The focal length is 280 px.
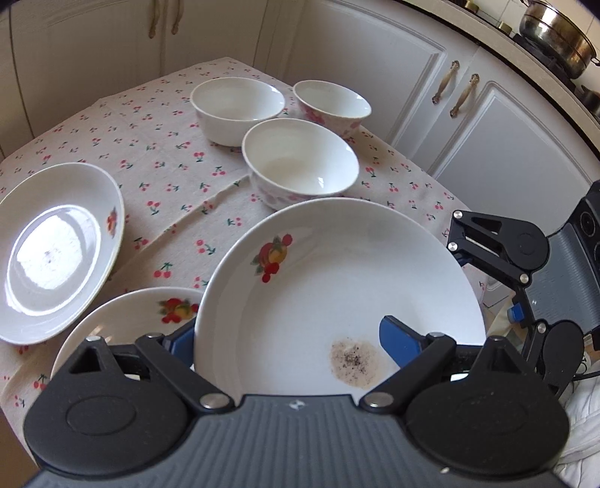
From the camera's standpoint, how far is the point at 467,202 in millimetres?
703

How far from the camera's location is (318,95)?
36.7cm

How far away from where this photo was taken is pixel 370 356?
155mm

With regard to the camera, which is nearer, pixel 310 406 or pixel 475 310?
pixel 310 406

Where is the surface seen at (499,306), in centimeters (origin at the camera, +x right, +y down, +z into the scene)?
(76.3, 20.0, 84.0)

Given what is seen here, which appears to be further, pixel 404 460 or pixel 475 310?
pixel 475 310

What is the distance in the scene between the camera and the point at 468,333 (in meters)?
0.15

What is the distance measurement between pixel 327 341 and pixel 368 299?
0.04m

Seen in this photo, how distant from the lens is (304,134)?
28.1 centimetres

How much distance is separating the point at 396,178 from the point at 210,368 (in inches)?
13.03

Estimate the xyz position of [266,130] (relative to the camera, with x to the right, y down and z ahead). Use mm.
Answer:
(-30, -123, 262)

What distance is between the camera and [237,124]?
26.0 cm

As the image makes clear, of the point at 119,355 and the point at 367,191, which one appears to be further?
the point at 367,191

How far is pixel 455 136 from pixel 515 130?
177 mm

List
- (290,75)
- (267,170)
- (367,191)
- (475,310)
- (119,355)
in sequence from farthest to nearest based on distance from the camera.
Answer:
1. (290,75)
2. (367,191)
3. (267,170)
4. (475,310)
5. (119,355)

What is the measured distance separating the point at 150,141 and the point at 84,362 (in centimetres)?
29.5

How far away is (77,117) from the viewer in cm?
28.2

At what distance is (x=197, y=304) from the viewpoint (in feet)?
0.59

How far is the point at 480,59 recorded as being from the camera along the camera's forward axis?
0.44m

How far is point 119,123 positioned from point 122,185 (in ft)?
0.42

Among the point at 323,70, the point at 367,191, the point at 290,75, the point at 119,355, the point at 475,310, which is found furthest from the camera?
the point at 290,75

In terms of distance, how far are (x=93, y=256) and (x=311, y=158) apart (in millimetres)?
239

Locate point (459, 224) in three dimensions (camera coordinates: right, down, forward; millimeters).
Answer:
(129, -23, 195)
